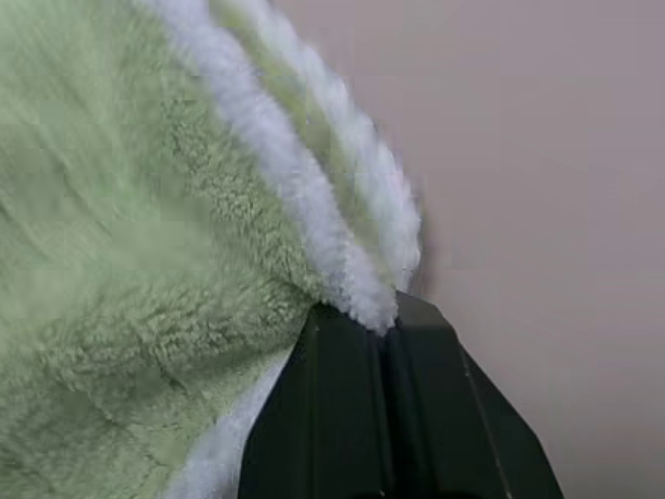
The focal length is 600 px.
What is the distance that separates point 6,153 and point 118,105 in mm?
21

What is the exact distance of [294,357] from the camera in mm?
74

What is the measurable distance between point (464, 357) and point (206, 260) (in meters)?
0.041

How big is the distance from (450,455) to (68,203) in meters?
0.071

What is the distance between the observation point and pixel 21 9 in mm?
100

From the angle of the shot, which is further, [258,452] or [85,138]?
[85,138]

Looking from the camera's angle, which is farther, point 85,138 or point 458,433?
point 85,138

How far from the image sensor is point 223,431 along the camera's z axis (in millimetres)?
87

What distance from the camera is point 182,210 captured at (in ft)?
0.304

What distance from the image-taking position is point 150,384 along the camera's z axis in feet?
0.291

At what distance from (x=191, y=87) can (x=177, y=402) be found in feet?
0.158

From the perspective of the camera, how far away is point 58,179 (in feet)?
0.316

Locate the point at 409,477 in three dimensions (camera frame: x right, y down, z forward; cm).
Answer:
(0.8, 2.4, 6.3)

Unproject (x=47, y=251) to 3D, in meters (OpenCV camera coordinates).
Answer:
(-0.046, 0.000, 0.095)

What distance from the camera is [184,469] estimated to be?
0.284 feet

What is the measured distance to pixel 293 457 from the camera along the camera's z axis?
62mm

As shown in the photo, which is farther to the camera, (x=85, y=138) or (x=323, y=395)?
(x=85, y=138)

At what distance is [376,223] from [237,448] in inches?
1.60

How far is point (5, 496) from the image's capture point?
3.28 inches

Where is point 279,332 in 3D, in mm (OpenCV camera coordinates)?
(-8, 12, 88)
